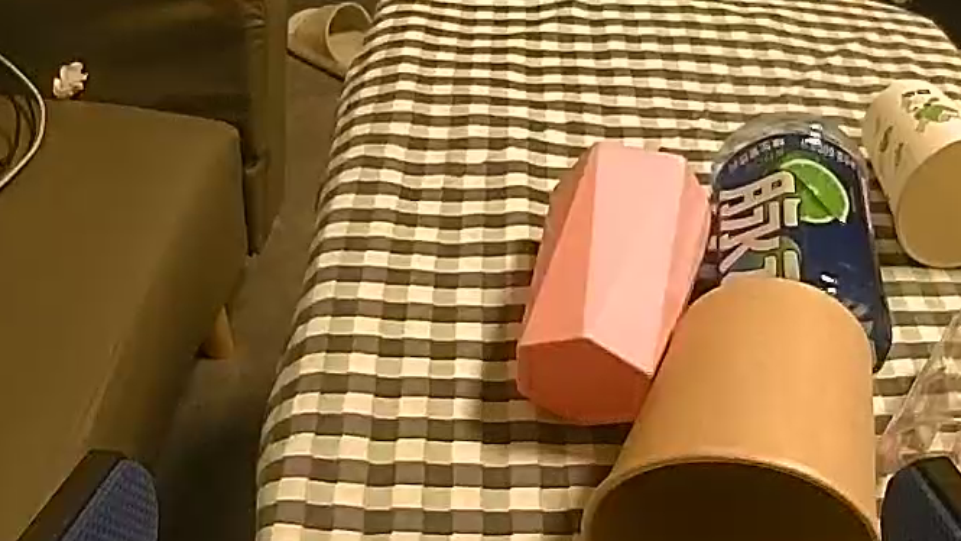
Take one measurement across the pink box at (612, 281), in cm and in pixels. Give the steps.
Actual size ≈ 10.8 cm
Endpoints: (578, 420), (646, 147)
Apparent size = √((646 − 578)² + (420 − 147)²) = 281 px
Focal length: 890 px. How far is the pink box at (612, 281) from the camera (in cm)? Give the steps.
Depth = focal length × actual size ÷ apparent size = 890 × 10.8 ÷ 281 = 34.2 cm
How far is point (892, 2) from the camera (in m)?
1.528
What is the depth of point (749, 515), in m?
0.278
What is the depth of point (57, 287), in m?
0.629
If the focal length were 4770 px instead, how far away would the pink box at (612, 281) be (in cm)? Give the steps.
Depth = focal length × actual size ÷ apparent size = 4770 × 10.8 ÷ 281 = 183.3 cm
